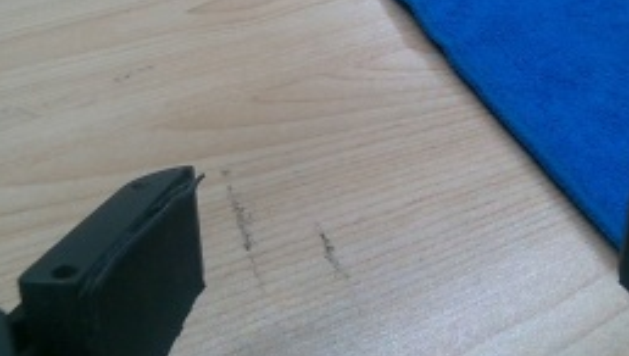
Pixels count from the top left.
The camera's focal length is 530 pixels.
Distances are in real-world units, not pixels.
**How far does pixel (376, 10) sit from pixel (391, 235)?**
10.2 centimeters

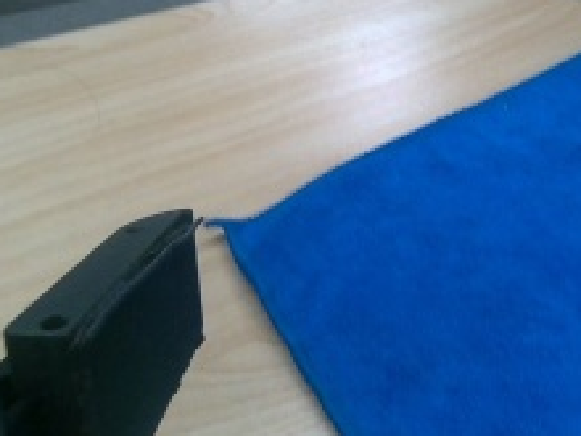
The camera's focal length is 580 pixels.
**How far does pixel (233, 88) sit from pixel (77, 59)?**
9.2 centimeters

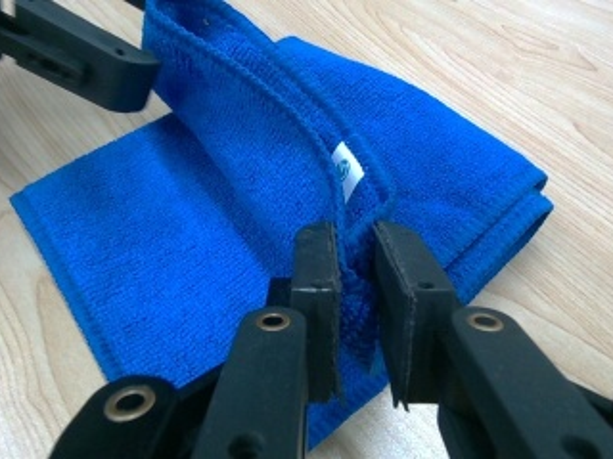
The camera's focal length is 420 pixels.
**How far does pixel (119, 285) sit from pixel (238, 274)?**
4.2 centimeters

